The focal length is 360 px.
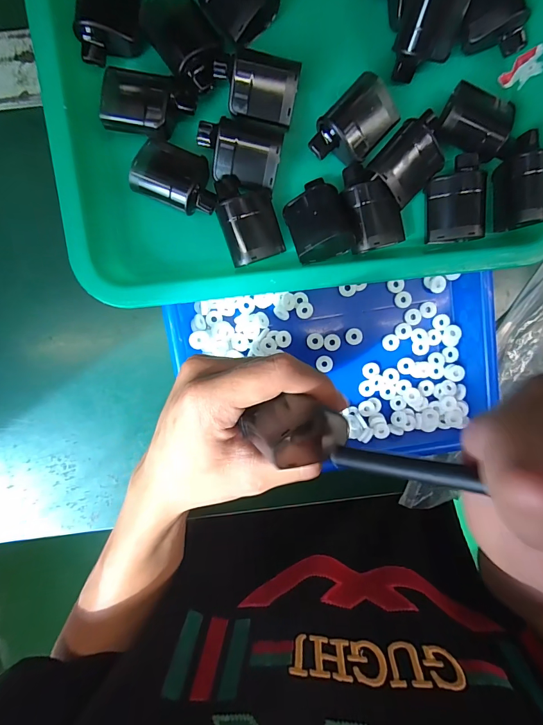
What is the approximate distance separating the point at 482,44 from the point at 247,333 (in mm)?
251

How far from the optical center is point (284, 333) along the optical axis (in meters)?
0.293

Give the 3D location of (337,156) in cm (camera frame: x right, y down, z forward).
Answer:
(4.6, -14.4, 25.2)

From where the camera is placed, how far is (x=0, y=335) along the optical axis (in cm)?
30.1

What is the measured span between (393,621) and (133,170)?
1.289 feet

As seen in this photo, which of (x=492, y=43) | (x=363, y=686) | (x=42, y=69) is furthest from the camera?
(x=492, y=43)

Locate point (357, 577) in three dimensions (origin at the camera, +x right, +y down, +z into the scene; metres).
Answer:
(0.061, 0.153, 0.256)

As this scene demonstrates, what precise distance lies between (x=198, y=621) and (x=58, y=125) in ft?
1.056

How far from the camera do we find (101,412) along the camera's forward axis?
31.0cm

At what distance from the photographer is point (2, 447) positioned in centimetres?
30.7

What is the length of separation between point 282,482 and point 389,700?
128 mm

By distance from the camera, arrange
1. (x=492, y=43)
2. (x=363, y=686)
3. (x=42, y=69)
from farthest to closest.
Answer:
(x=492, y=43) > (x=42, y=69) > (x=363, y=686)

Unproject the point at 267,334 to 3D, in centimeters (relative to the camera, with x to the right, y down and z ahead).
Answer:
(-0.3, -2.3, 29.2)

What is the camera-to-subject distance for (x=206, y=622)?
0.234 meters

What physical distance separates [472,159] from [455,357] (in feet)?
0.477

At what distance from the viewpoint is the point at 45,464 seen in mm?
308

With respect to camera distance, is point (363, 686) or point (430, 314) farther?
point (430, 314)

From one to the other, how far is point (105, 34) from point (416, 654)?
0.423 metres

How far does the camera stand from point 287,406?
0.560 ft

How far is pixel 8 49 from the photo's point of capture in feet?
0.880

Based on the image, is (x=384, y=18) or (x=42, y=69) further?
(x=384, y=18)

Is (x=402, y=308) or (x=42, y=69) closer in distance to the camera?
(x=42, y=69)

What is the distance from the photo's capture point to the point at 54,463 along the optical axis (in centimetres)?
30.8
